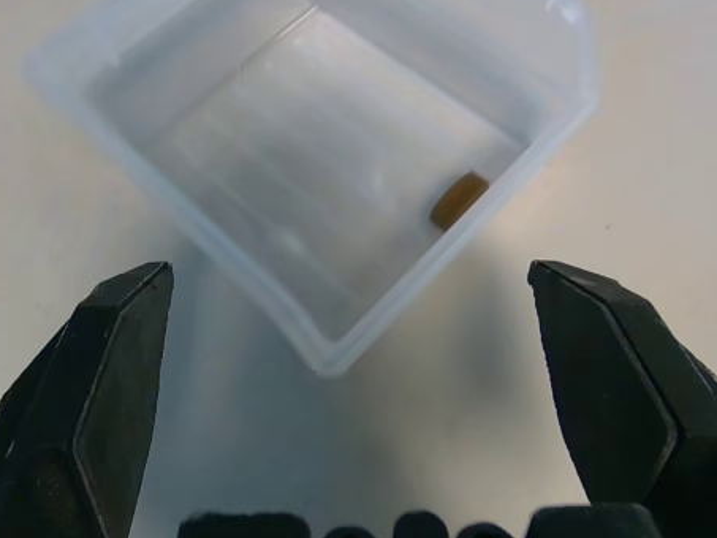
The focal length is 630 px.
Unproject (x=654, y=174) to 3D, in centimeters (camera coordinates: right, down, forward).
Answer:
(7.9, -2.6, 17.4)

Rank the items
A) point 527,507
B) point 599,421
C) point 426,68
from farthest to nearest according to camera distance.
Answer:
point 426,68, point 527,507, point 599,421

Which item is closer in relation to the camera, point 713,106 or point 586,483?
point 586,483

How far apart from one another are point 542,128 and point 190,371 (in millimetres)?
115

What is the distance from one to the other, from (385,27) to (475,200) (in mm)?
69

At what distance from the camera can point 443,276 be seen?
16.3 centimetres

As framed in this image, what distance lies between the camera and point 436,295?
0.529ft

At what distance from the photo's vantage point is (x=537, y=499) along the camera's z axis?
0.14 metres

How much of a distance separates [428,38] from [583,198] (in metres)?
0.07

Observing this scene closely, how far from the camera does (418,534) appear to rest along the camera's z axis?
0.07 metres

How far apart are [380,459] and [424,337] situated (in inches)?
1.23

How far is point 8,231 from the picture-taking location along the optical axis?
0.17m

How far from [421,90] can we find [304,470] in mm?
114

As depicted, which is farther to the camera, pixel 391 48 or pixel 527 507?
pixel 391 48

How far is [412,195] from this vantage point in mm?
173

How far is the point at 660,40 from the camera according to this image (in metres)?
0.19

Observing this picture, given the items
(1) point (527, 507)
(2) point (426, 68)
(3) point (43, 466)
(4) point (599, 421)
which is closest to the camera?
(3) point (43, 466)

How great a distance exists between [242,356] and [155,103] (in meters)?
0.09

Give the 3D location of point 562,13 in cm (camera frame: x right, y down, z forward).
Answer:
(6.1, -7.7, 18.9)

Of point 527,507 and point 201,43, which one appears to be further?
point 201,43

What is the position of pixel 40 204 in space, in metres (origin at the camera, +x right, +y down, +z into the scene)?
(-0.094, -0.019, 0.176)

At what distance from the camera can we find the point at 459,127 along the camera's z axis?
0.18 m

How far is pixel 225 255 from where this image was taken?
0.548ft
